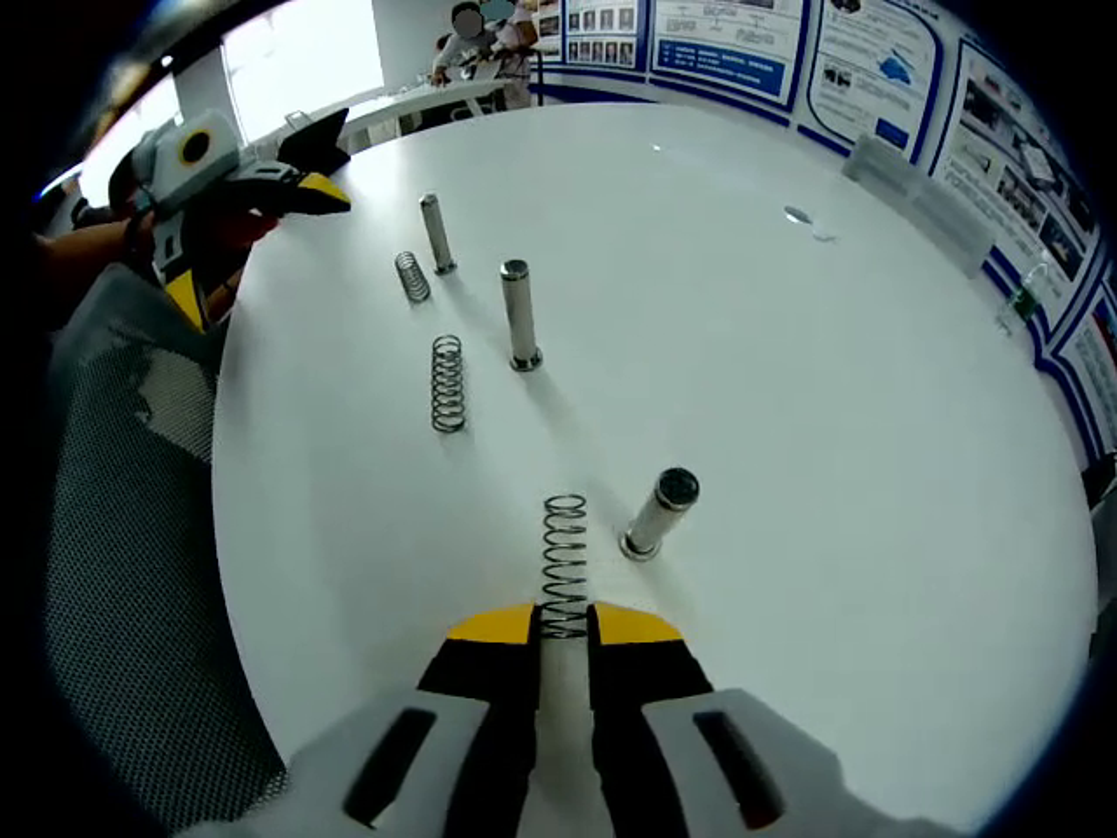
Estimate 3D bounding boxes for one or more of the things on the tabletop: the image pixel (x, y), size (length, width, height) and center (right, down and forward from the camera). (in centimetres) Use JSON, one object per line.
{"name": "metal pin", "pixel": [678, 489], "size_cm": [1.2, 1.2, 5.6], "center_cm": [3.0, 3.3, 11.3]}
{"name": "metal pin", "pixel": [515, 276], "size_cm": [1.3, 0.9, 5.7], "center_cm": [-1.7, -4.3, 16.2]}

